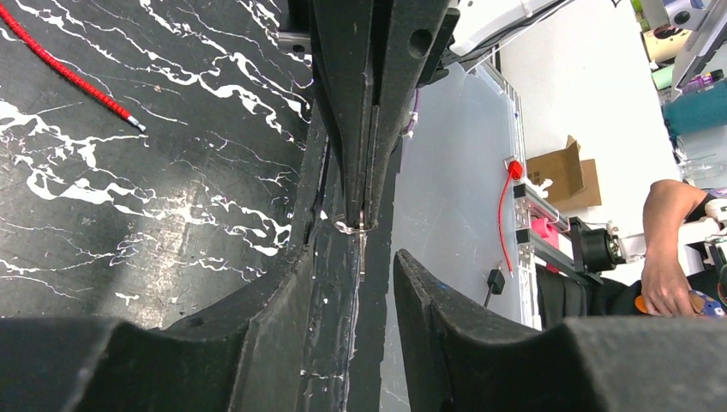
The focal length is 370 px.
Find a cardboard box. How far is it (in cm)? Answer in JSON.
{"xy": [573, 192], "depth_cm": 196.0}
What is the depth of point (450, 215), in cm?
62.3
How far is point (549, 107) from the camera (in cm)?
246.7
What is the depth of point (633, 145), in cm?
206.0
